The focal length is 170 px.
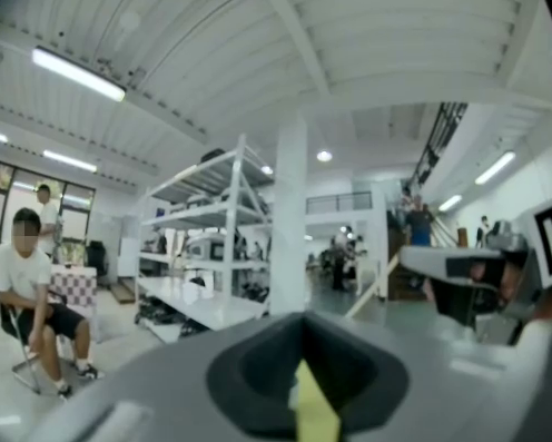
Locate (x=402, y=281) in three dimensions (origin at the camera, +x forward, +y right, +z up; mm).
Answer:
(2318, 2180, -1049)

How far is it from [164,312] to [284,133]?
7.998 feet

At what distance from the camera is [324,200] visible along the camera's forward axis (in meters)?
6.985

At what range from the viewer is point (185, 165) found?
10.181ft

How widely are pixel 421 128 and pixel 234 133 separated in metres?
6.459

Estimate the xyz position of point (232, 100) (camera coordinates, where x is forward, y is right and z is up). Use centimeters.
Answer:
(180.8, -56.6, 145.9)

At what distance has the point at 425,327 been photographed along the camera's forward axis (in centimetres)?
119.1

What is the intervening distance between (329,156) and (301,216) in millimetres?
5820

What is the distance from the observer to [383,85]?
1.239 meters

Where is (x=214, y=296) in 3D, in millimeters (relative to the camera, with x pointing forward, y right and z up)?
(1707, -690, -816)

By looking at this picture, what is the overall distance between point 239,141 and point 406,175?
709.7 cm

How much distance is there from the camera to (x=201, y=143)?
2.358 m

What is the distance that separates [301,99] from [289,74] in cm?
30.2

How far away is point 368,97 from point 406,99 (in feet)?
1.314

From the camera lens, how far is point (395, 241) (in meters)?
2.452

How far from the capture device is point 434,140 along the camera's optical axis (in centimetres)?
278.5

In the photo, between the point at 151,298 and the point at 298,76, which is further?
the point at 151,298

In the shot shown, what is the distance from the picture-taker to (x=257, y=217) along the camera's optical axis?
1.483 metres

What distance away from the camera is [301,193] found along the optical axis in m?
1.491

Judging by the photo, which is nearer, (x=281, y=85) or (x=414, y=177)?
(x=281, y=85)

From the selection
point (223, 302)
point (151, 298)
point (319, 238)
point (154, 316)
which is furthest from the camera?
point (319, 238)

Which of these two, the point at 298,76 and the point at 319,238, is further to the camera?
the point at 319,238

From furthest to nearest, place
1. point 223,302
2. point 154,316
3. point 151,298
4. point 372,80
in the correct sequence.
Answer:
point 151,298
point 154,316
point 372,80
point 223,302
